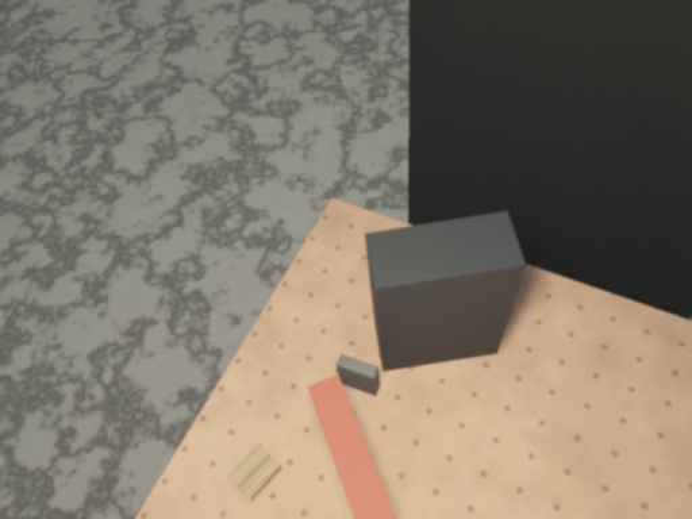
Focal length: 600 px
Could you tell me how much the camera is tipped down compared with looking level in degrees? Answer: About 58 deg.
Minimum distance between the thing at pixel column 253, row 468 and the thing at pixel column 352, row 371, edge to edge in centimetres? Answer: About 13 cm.
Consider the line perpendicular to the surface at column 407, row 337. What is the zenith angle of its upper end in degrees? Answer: About 90 deg.
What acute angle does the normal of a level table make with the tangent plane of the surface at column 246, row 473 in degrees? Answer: About 90 deg.
